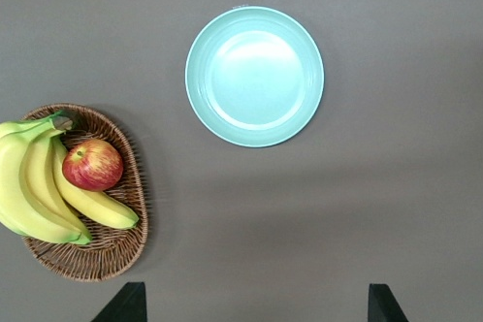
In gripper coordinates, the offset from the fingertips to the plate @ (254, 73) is 0.031 meters left, 0.140 meters up and 0.402 meters forward.
